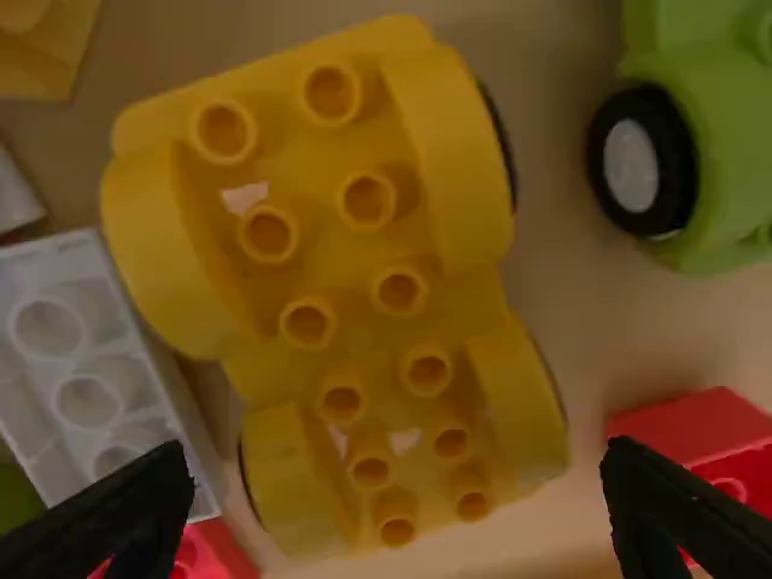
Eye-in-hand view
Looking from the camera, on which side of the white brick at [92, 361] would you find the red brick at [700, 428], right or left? Right
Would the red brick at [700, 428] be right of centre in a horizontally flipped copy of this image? No
